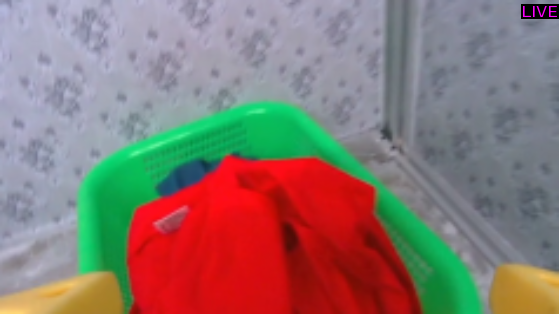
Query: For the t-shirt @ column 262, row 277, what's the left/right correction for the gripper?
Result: Probably 2.8 centimeters left.
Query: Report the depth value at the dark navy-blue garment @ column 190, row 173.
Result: 42.0 centimeters, roughly.
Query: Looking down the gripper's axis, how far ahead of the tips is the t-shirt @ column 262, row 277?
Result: Close to 12.5 centimeters.
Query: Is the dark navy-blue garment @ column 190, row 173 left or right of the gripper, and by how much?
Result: Roughly 12.5 centimeters left.
